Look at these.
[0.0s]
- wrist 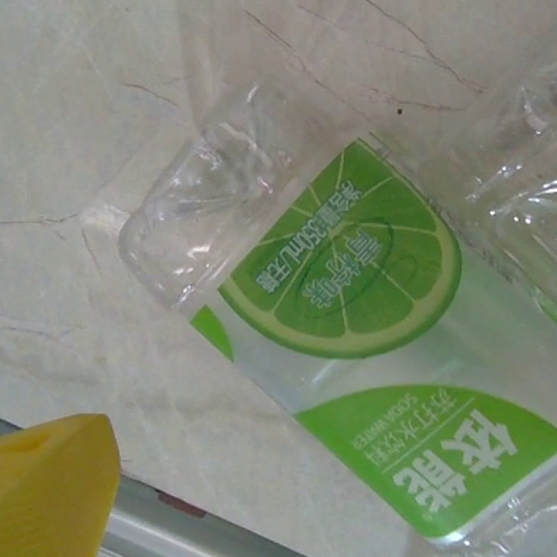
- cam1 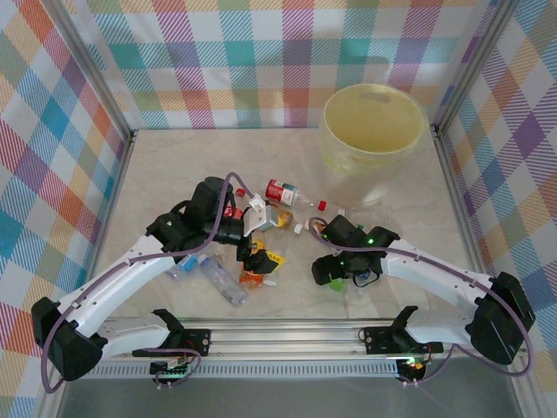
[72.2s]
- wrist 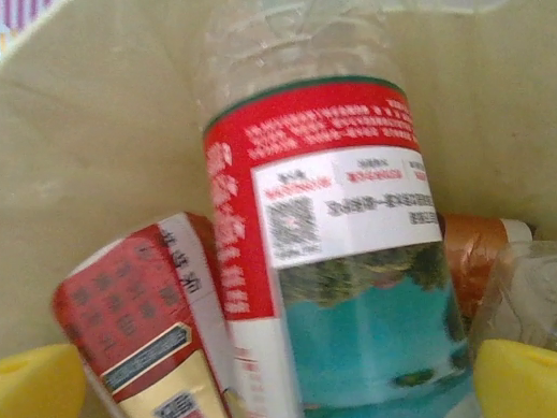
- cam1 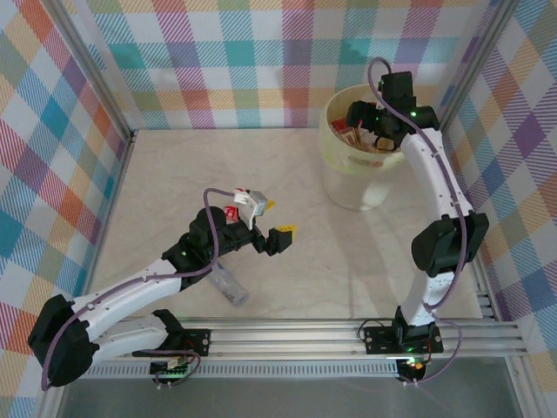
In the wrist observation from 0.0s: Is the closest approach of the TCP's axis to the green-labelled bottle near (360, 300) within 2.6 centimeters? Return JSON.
{"estimate": true}
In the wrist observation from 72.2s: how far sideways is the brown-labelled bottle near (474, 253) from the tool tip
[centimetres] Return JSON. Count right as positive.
{"right_cm": 10.7}
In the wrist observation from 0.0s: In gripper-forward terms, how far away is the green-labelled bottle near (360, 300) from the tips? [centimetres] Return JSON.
{"estimate_cm": 2.2}
